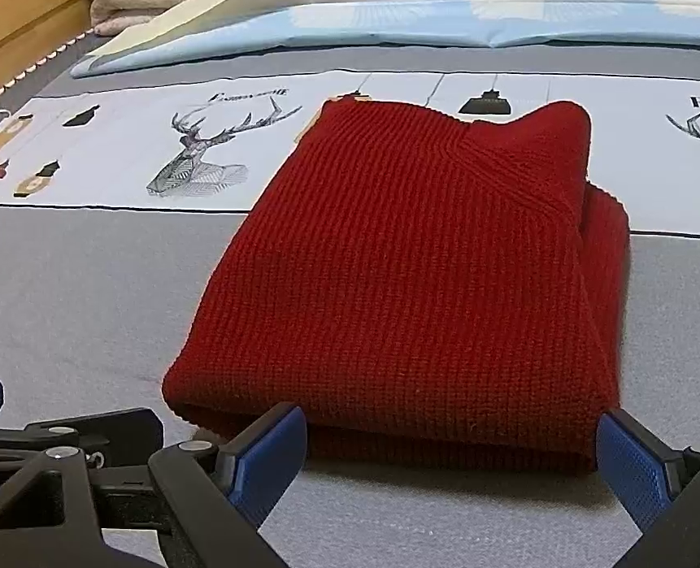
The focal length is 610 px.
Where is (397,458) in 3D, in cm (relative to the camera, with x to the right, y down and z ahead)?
(2.4, 9.4, 31.9)

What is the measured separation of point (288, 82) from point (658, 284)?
56.7 cm

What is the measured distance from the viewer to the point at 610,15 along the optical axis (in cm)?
76.4

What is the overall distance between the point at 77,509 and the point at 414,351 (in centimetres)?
22.1

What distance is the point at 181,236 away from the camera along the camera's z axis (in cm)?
54.6

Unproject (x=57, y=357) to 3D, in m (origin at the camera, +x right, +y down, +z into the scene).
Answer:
(-0.239, 0.058, 0.451)

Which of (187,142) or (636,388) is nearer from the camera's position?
(636,388)

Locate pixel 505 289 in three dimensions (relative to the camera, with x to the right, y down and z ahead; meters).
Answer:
(0.076, 0.003, 0.292)

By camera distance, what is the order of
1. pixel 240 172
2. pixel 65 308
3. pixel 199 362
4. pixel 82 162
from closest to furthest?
pixel 199 362
pixel 65 308
pixel 240 172
pixel 82 162

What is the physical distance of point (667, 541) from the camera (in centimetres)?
6.2

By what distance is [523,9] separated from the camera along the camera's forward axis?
32.55 inches

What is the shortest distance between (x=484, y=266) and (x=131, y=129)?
62.4 centimetres

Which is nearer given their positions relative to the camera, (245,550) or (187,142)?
(245,550)

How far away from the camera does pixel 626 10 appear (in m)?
0.77

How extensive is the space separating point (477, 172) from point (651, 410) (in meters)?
0.18

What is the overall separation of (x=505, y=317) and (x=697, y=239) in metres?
0.23

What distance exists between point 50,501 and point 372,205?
0.29m

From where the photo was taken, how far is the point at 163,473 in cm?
8.8

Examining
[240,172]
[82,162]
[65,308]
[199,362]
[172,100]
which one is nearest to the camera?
[199,362]

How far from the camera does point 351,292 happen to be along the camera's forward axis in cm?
31.7

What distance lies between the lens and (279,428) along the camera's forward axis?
12.5 cm

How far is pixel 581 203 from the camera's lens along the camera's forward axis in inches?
13.47

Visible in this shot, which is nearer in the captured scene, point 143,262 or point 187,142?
point 143,262
